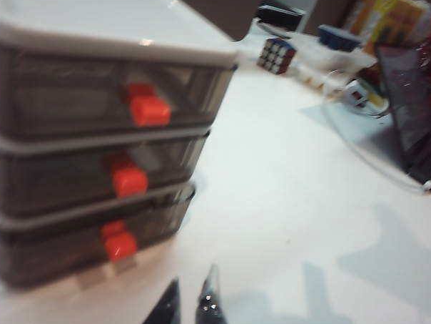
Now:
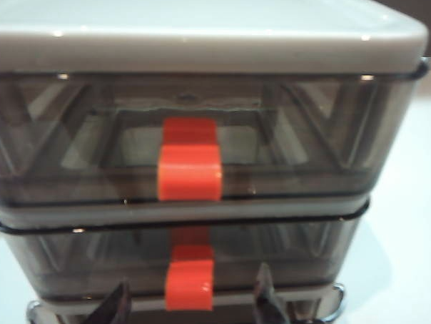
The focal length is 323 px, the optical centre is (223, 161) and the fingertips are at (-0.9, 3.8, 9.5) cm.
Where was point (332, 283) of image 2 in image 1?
[188, 180]
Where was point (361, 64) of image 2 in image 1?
[212, 62]
